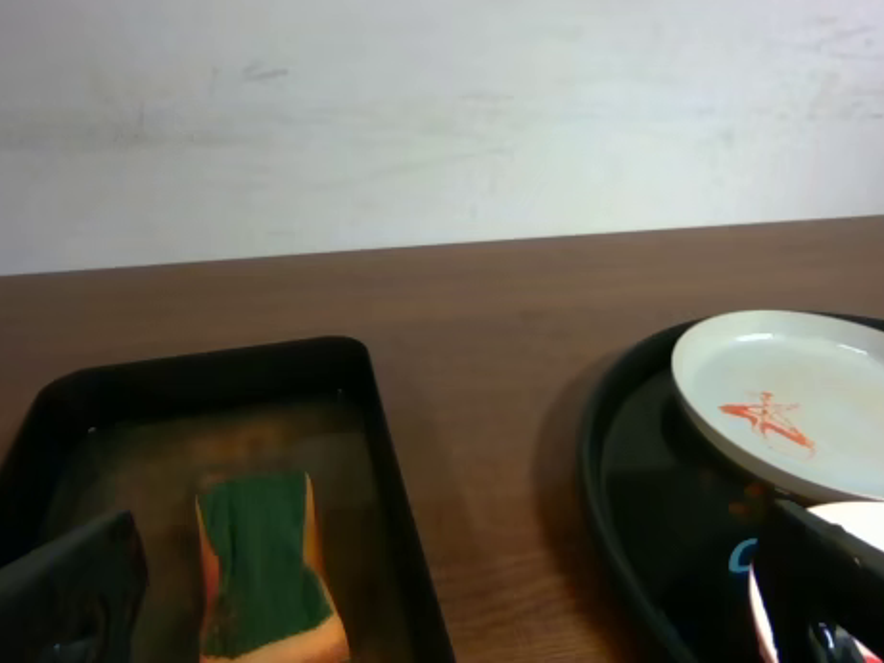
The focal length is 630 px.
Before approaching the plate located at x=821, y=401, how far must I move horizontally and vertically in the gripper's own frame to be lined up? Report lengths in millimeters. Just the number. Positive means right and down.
(235, 150)
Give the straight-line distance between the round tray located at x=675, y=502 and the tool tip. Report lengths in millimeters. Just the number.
268
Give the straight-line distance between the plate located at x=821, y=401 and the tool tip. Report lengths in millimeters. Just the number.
384
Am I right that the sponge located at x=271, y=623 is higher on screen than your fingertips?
no
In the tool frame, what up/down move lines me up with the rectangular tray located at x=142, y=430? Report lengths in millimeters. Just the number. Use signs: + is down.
154
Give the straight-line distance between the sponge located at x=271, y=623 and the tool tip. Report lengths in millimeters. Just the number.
174
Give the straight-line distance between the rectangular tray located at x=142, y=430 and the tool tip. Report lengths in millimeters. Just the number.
340
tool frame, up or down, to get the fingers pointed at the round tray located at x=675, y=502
down
